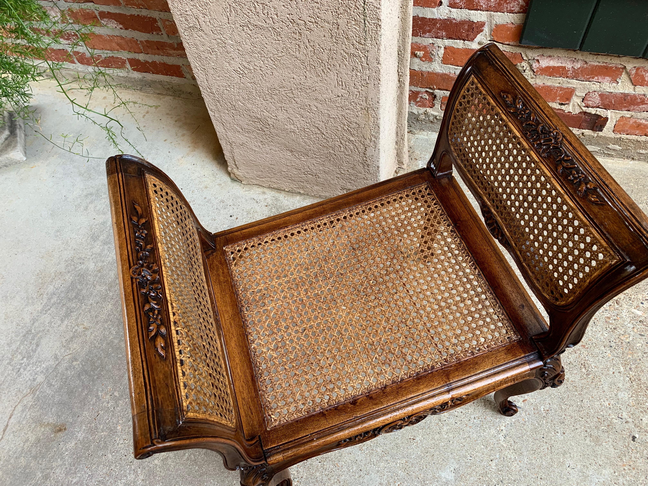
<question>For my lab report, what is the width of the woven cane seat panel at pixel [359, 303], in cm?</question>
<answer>about 35.8cm</answer>
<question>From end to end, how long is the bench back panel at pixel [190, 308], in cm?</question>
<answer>about 32.2cm</answer>
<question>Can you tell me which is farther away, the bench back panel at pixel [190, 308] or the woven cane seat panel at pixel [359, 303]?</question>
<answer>the woven cane seat panel</answer>
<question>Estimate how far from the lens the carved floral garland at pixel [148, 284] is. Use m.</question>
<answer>about 0.654m</answer>
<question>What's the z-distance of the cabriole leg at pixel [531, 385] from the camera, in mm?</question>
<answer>about 839mm</answer>
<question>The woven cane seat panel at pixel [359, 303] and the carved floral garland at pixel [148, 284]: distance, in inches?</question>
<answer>about 12.6in</answer>
